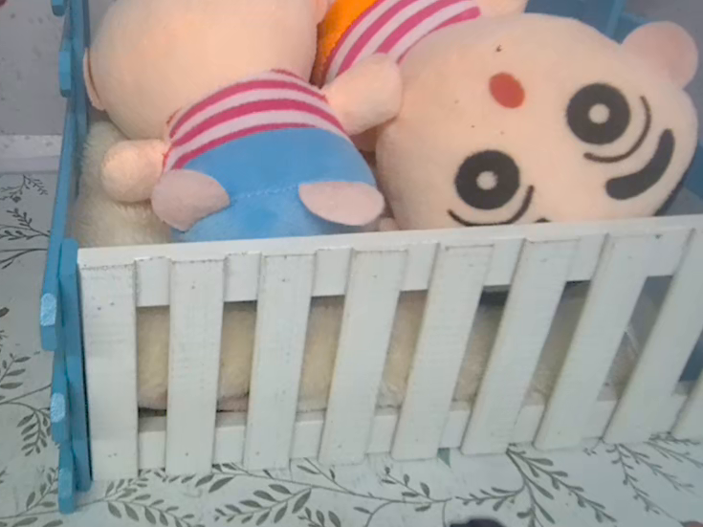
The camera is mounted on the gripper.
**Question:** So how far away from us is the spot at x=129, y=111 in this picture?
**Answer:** Roughly 11.2 inches

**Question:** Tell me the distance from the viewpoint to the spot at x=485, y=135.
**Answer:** Roughly 10.8 inches

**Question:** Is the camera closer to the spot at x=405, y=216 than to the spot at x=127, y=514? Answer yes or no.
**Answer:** No

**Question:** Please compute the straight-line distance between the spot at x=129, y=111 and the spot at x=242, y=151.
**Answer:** Roughly 2.9 inches

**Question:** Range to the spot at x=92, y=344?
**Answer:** Roughly 8.7 inches

